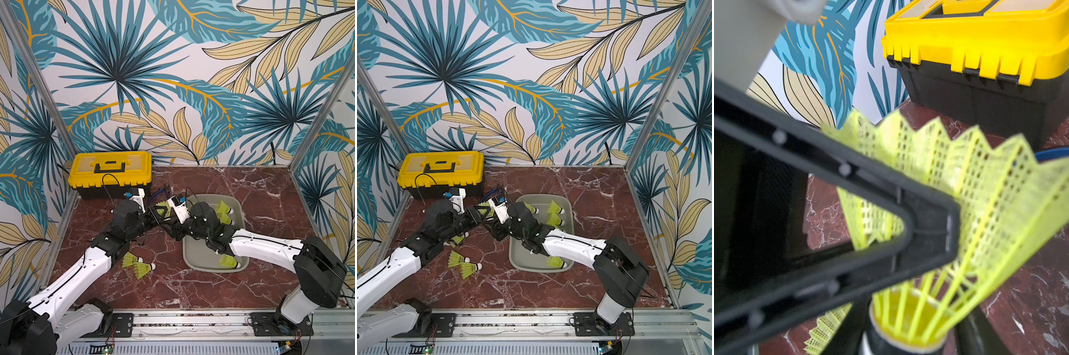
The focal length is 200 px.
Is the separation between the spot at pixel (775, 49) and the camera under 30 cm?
no
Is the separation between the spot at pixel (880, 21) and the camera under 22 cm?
no
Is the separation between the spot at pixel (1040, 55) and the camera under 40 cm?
yes
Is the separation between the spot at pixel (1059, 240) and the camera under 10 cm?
no
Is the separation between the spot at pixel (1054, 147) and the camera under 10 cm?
no
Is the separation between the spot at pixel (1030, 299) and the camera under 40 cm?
yes
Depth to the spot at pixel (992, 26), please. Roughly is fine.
The spot at pixel (992, 26) sits about 22 cm away.
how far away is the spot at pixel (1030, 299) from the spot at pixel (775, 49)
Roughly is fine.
About 58 cm.
